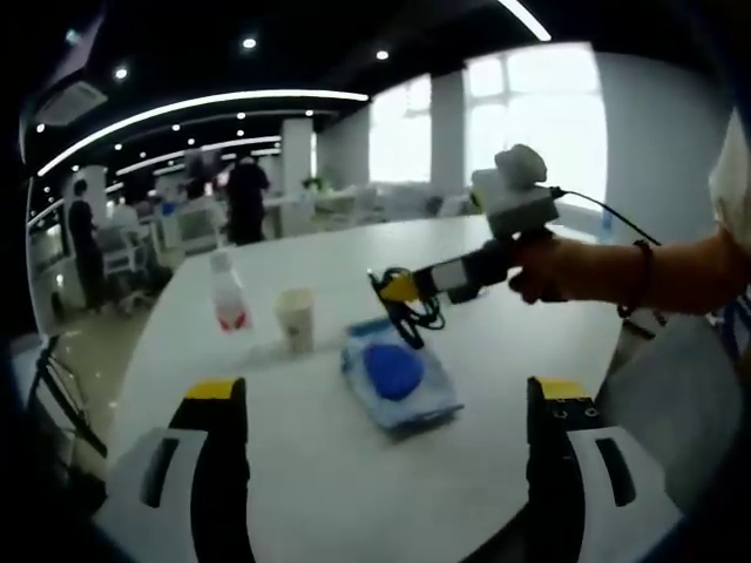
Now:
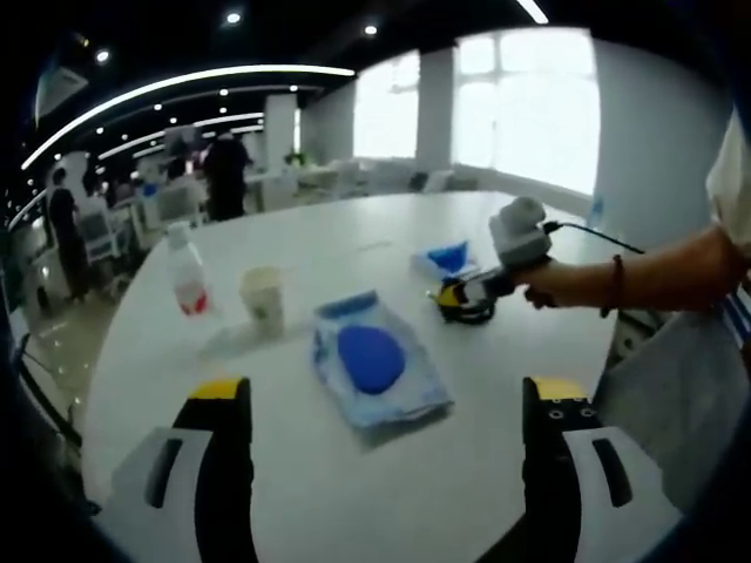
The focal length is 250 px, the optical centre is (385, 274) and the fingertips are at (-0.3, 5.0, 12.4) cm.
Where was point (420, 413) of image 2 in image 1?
[433, 416]
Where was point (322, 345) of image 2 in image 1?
[348, 359]
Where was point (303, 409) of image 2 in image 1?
[332, 414]
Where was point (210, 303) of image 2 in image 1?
[248, 320]
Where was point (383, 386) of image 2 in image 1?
[403, 393]
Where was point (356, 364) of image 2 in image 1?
[380, 375]
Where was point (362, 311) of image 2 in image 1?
[384, 330]
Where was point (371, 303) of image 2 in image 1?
[393, 323]
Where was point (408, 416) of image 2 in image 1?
[424, 418]
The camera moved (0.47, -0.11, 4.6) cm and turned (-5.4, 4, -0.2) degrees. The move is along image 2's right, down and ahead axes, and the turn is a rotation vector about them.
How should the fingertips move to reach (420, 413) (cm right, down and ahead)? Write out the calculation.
Match in image 1: (433, 416)
Lens distortion: too large to triangulate
Depth ≈ 21.2 cm
Right of the camera ≈ 3.3 cm
Down from the camera ≈ 13.4 cm
Offset = (right, down, depth) - fingertips = (3.3, 13.4, 21.2) - (-0.3, 5.0, 12.4) = (3.6, 8.4, 8.8) cm
Would closing now pinch that exact spot? no
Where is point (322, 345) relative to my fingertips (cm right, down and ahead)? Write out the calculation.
Match in image 1: (348, 359)
Lens distortion: too large to triangulate
Depth ≈ 30.4 cm
Right of the camera ≈ -8.1 cm
Down from the camera ≈ 9.1 cm
Offset = (right, down, depth) - fingertips = (-8.1, 9.1, 30.4) - (-0.3, 5.0, 12.4) = (-7.8, 4.1, 18.0) cm
Would closing now pinch that exact spot? no
